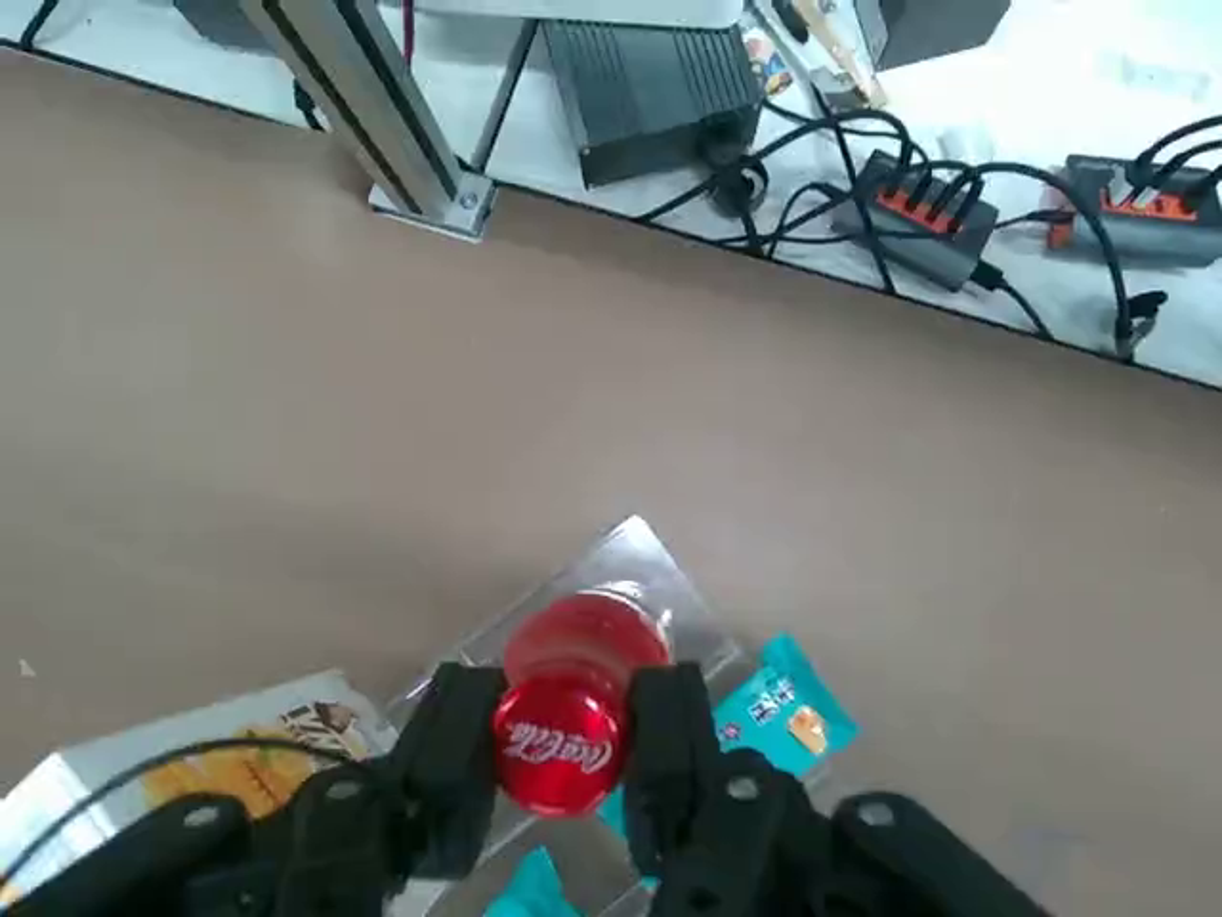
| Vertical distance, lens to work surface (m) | 0.48 |
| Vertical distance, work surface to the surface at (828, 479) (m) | 0.00 |
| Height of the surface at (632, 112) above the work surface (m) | 0.05 |
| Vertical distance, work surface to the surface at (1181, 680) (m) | 0.00 |
